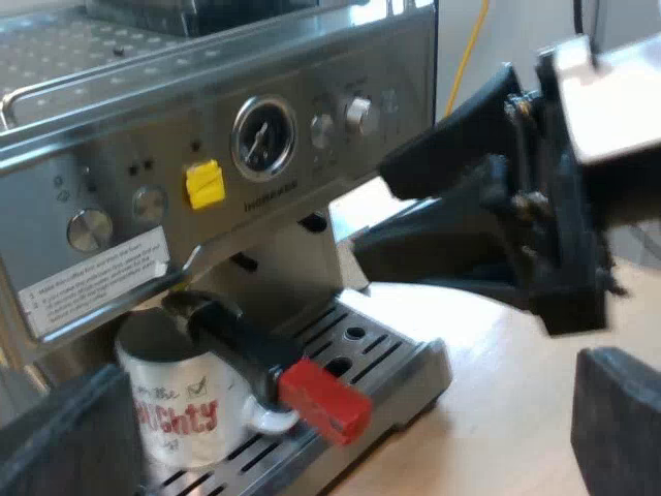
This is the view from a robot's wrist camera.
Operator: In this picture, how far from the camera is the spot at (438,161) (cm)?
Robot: 29.5 centimetres
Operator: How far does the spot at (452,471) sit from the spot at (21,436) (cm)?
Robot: 44.6 centimetres
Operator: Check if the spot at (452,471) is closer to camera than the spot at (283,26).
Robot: No
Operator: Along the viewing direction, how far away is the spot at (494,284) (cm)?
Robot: 22.8 centimetres
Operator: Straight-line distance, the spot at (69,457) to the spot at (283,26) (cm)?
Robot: 30.0 centimetres
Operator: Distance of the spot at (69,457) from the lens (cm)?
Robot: 9.5 centimetres
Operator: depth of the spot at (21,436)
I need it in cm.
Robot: 9.0 centimetres
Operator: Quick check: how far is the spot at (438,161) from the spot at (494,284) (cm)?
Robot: 8.8 centimetres
